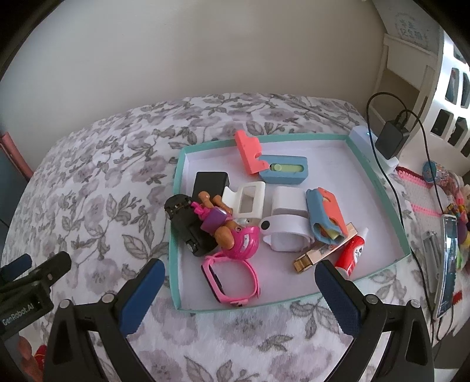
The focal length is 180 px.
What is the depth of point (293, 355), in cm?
13.7
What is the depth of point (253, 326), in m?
0.160
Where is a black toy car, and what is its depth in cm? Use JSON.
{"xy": [186, 223], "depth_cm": 18.7}
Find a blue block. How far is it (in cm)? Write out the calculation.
Position in the image: (273, 177)
Edge pixels: (267, 169), (308, 171)
Size in the image = √((308 − 267)² + (171 − 169)²) = 41 px
Physical size ≈ 5.7 cm
Depth = focal length × physical size / size in the image = 180 × 5.7 / 41 = 25.0 cm
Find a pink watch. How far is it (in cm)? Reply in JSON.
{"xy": [213, 280], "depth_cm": 17.0}
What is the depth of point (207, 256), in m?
0.183
